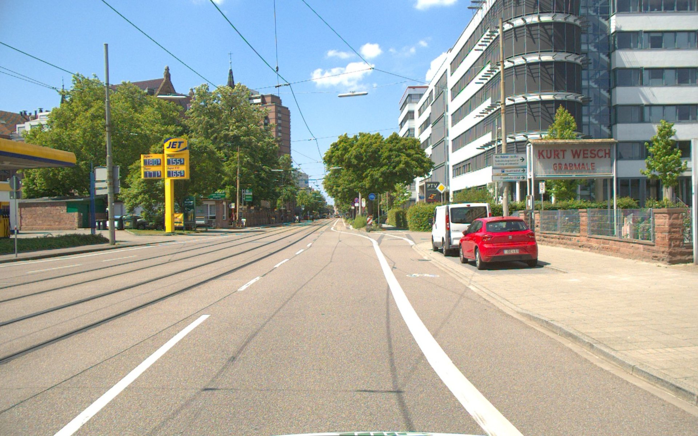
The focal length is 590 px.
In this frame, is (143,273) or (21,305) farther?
(143,273)

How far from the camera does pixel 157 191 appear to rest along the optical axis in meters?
55.8

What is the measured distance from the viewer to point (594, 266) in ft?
49.9

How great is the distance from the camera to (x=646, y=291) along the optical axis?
10560mm

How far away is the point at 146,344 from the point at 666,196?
5290 cm

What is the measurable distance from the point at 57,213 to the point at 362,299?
63537 mm

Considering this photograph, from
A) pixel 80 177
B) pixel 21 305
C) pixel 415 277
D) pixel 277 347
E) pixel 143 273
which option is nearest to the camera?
pixel 277 347

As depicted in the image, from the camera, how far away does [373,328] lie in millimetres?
8063

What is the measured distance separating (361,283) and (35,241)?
2505 cm

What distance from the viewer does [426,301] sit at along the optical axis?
430 inches

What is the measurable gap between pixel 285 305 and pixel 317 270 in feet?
23.2

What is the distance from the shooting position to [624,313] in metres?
8.60

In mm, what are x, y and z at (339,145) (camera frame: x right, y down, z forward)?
(-1513, -6525, 57859)

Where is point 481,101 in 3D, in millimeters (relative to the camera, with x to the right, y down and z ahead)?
(12701, -10766, 58818)

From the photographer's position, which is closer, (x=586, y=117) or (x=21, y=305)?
(x=21, y=305)

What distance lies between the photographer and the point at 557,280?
519 inches

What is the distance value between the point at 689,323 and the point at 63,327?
8.57 meters

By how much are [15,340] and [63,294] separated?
187 inches

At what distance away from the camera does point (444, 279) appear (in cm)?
1461

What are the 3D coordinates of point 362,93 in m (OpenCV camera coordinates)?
(0.45, -6.61, 33.71)

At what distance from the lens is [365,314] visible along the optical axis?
30.3ft

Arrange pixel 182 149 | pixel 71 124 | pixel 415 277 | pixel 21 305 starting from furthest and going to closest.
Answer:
pixel 71 124
pixel 182 149
pixel 415 277
pixel 21 305

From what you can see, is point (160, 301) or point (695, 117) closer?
point (160, 301)
